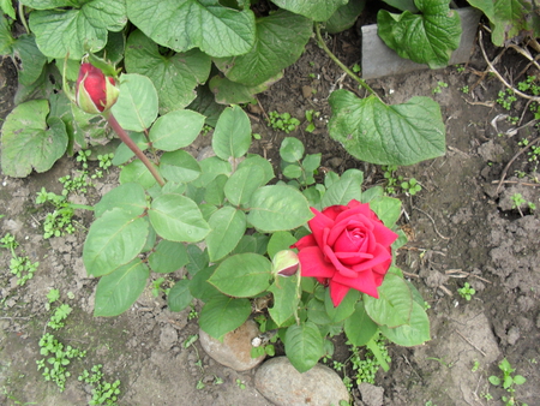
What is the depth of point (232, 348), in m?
0.760
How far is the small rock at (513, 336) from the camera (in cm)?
86.5
